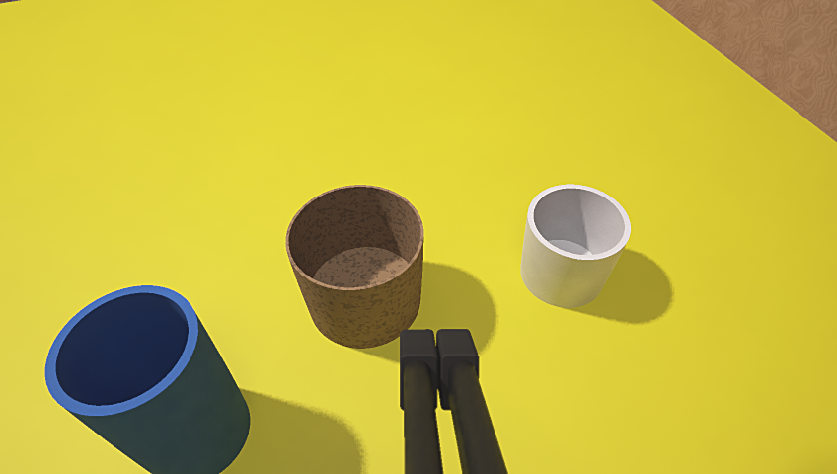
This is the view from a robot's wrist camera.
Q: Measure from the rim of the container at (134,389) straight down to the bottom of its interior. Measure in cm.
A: 7 cm.
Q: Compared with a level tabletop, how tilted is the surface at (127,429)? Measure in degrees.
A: 90 degrees.
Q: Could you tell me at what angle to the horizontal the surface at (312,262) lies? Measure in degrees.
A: 87 degrees.
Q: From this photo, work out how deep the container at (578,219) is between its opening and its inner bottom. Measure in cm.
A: 4 cm.
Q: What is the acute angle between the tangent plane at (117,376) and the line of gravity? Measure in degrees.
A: 1 degree.
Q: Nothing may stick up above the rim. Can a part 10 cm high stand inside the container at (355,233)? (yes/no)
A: No.
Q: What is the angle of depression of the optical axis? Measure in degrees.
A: 50 degrees.
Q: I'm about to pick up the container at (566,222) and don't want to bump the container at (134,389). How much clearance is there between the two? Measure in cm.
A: 15 cm.
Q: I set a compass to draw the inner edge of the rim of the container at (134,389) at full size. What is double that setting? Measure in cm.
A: 4 cm.
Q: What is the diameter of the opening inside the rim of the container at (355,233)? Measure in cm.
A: 6 cm.
